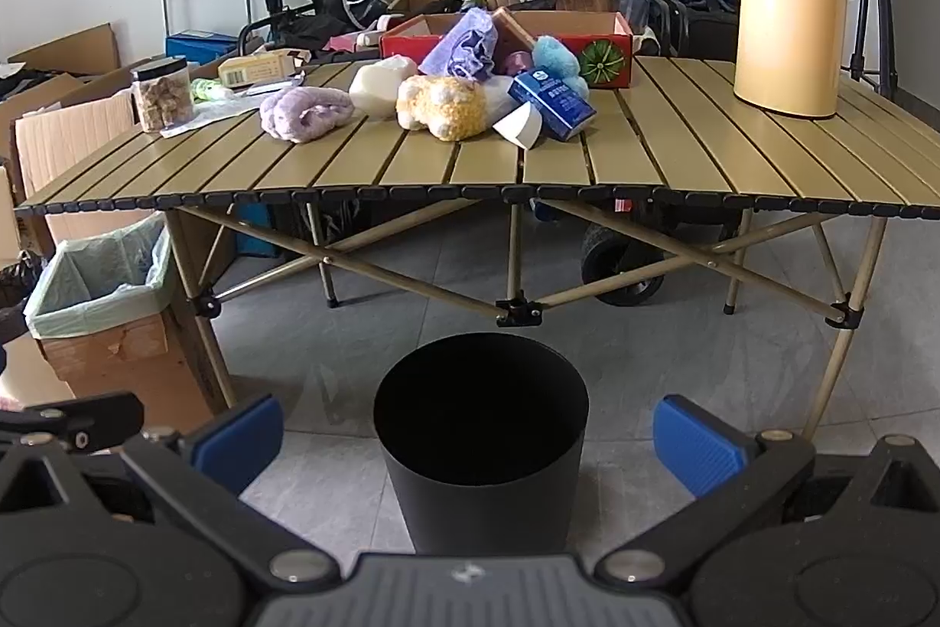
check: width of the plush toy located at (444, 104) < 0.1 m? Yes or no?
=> Yes
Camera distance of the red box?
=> 0.716 m
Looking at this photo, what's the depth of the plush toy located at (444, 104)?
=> 0.525 m
